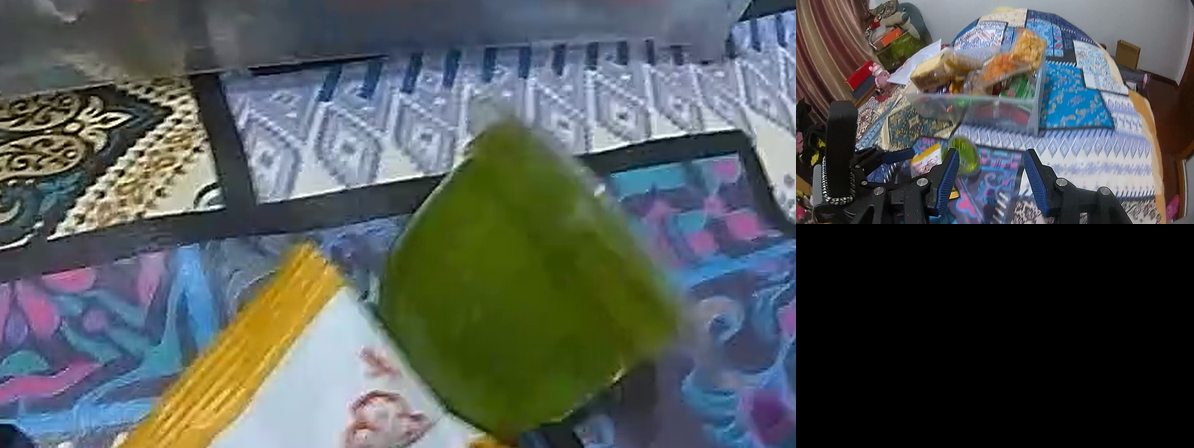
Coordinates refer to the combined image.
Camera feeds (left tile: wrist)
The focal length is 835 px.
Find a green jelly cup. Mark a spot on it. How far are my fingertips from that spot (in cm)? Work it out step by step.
Where the fingertips would meet: pixel (280, 439), depth ≈ 13.1 cm
Green jelly cup: pixel (509, 296), depth ≈ 11.8 cm
Ahead = object depth − fingertip depth = 11.8 − 13.1 = -1.3 cm
Right of the fingertips ≈ 3.3 cm
Down from the fingertips ≈ -2.4 cm
Distance = √(ahead² + right² + down²) = √((-1.3)² + 3.3² + (-2.4)²) = 4.3 cm
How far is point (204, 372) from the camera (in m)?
0.119
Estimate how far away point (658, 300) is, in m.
0.112
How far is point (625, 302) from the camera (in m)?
0.112
